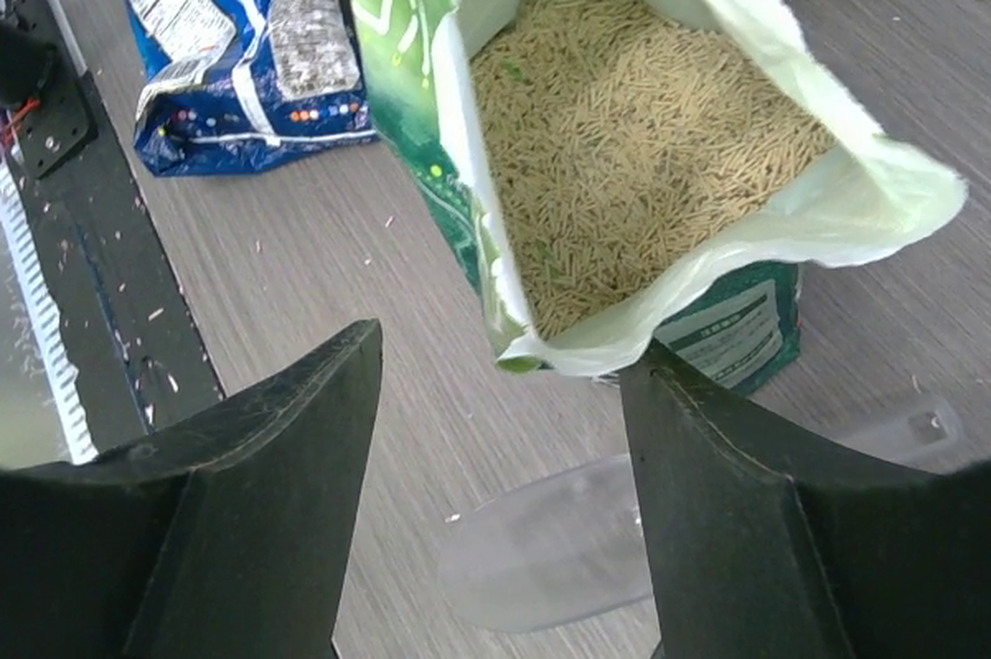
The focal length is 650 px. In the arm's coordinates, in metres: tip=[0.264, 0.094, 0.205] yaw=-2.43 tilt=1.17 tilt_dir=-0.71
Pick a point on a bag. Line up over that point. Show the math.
Bag: at (246, 40)
Where the gripper would land: (625, 399)
Error right in the picture ≈ -0.246 m
Error up in the picture ≈ 0.243 m
Picture right, in the arm's axes = (cos(yaw), sin(yaw)) = (cos(-2.43), sin(-2.43)) = (-0.757, -0.653)
Picture up, in the arm's axes = (-sin(yaw), cos(yaw)) = (0.653, -0.757)
Move = error right × picture right + error up × picture up = -0.246 × (-0.757, -0.653) + 0.243 × (0.653, -0.757) = (0.345, -0.023) m
New position = tip + move = (0.264, 0.094) + (0.345, -0.023) = (0.609, 0.071) m
Distance to move = √(0.345² + (-0.023)²) = 0.346 m
Already lined up (within 0.02 m)? 0.346 ≥ 0.02, so no
